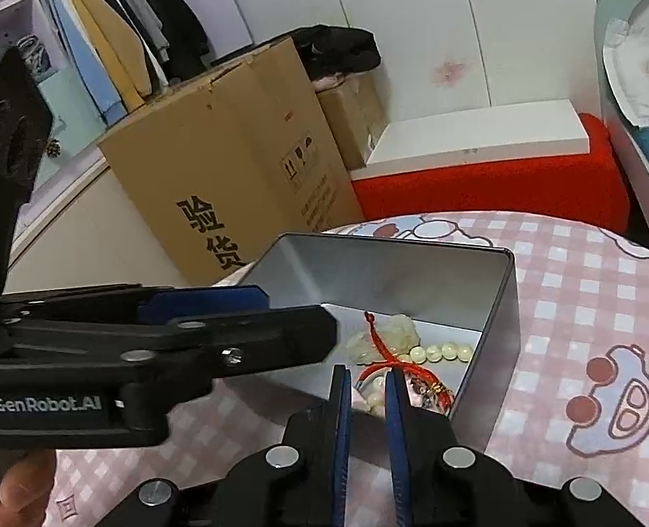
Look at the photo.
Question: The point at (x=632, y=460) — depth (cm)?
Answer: ~12.9 cm.

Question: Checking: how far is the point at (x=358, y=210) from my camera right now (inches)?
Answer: ~45.7 in.

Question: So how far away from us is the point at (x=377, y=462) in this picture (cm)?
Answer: ~18.3 cm.

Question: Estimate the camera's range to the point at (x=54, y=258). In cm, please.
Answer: ~80.6 cm.

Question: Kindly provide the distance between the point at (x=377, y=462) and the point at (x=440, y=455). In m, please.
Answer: ~0.122 m.

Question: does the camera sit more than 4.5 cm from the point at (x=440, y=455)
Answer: Yes.

